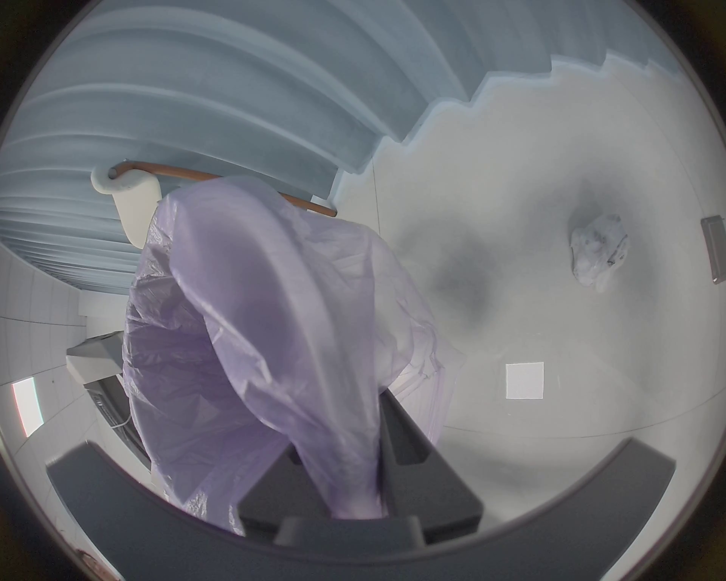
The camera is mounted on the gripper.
Compute the depth difference, the spot at (404, 122) minus the spot at (480, 236).
(A) 6.0 inches
(B) 13.0 inches
(C) 28.1 inches
(D) 2.8 inches
D
Compute the depth difference, the spot at (369, 184) minus the spot at (449, 118).
(A) 7.9 inches
(B) 4.1 inches
A
Compute the depth difference, the spot at (436, 181) minus the spot at (486, 418).
(A) 4.7 inches
(B) 2.7 inches
(C) 14.8 inches
(D) 8.4 inches
A
Checking: how far is the spot at (469, 378) from my camera right now?
(A) 51.8 inches
(B) 13.4 inches
(C) 26.3 inches
B
